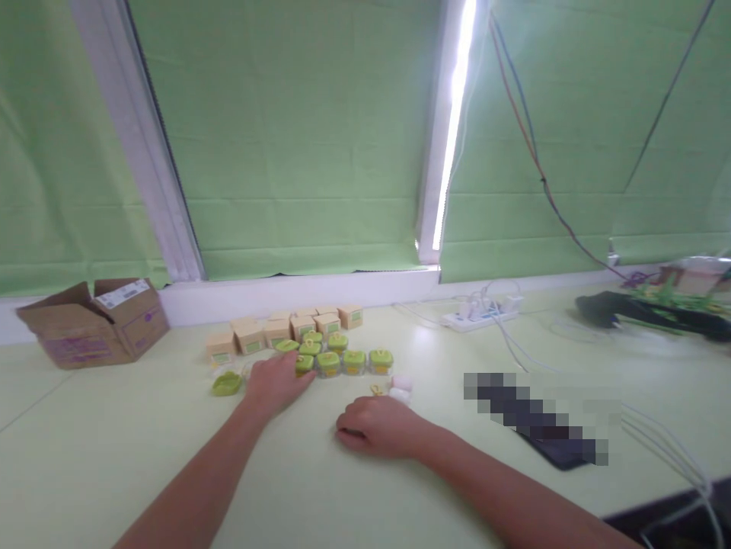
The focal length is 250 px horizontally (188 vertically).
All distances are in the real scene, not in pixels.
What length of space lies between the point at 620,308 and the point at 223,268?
1.081 m

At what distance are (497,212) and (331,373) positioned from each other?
0.772 meters

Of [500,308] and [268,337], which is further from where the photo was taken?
[500,308]

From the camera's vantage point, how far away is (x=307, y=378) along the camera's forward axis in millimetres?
419

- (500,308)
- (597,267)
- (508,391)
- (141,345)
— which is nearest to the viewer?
(508,391)

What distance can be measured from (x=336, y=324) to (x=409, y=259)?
1.422 feet

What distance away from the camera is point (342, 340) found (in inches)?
21.41

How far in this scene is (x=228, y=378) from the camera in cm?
42.8

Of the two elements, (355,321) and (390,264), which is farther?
(390,264)

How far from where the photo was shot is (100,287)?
0.554m

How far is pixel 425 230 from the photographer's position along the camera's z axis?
0.872 m

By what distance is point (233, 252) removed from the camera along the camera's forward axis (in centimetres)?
70.8

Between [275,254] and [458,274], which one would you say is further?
[458,274]

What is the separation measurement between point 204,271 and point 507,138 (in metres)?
1.002

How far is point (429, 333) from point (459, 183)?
56.4cm

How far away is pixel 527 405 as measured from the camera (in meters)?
0.407

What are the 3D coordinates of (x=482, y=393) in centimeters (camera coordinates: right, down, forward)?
(19.8, 27.0, 44.5)

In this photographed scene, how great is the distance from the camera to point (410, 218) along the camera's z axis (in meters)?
0.858

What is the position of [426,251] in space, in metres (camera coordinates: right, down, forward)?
(0.207, -0.103, 0.892)

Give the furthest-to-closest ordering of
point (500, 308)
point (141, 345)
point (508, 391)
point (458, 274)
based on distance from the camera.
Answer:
point (458, 274), point (500, 308), point (141, 345), point (508, 391)

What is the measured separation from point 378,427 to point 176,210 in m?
0.769

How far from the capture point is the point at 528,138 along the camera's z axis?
768 mm

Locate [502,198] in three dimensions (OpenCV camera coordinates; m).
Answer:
(0.412, -0.306, 0.816)
